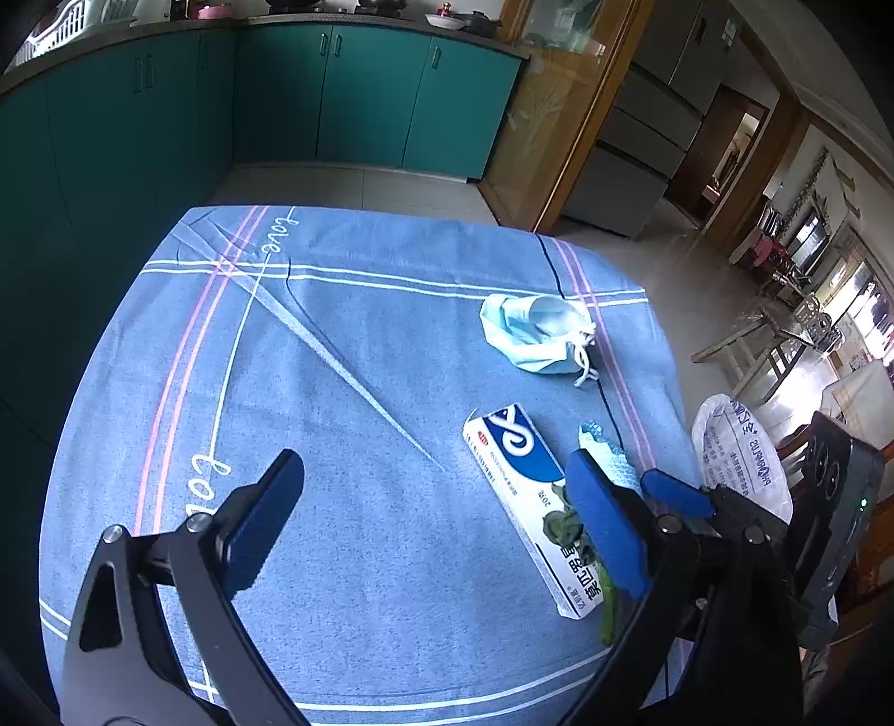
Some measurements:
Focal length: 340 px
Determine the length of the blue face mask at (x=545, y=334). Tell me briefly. 8.2 centimeters.
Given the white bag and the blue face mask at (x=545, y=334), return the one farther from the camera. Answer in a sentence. It would be the white bag.
